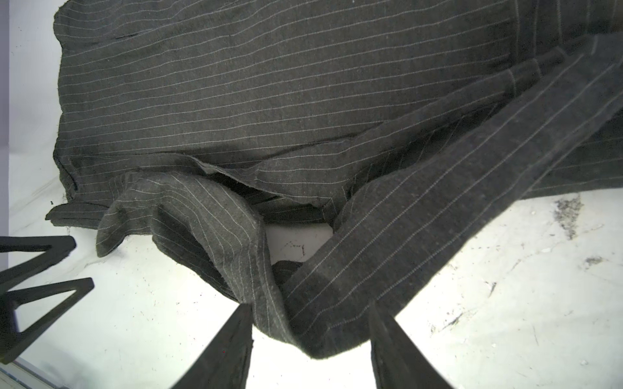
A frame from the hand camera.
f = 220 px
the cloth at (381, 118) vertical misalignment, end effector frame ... Up: 5.3 cm.
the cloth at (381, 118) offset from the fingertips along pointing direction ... 13.5 cm.
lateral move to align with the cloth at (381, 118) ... Right: 6.7 cm.
